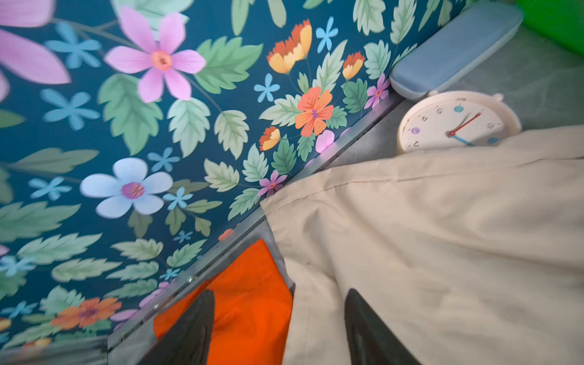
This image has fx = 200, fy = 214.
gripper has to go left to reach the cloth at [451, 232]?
No.

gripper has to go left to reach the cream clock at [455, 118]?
No.

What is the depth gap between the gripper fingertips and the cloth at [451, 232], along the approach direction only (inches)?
5.4 inches.

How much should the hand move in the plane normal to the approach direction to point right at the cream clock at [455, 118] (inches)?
Right by 9.5 inches, then up by 1.6 inches.

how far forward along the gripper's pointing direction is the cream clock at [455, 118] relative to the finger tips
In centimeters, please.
21.9 centimeters.

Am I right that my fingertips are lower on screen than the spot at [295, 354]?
No.

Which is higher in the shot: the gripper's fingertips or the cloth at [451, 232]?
The cloth at [451, 232].

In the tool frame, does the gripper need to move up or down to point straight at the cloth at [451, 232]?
Down.

